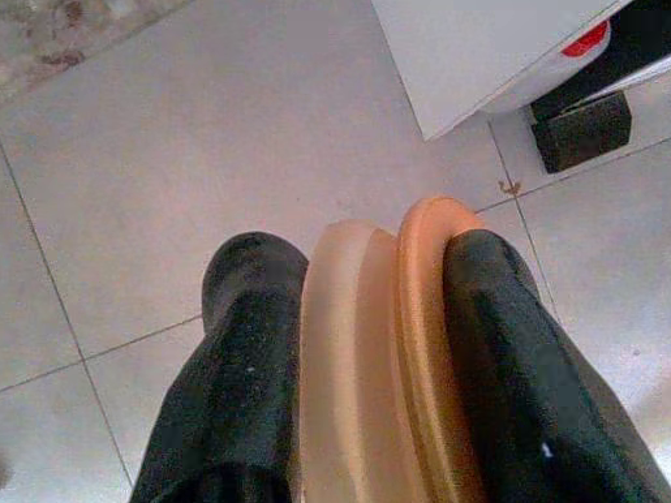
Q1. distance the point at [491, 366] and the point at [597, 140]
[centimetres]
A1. about 66.6cm

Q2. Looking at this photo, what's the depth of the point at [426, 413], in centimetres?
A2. about 6.6cm

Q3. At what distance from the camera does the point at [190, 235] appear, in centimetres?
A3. about 66.7cm

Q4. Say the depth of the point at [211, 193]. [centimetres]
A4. about 66.5cm

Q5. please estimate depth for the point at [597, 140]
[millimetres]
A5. about 641mm

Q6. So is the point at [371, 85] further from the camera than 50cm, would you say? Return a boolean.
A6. true

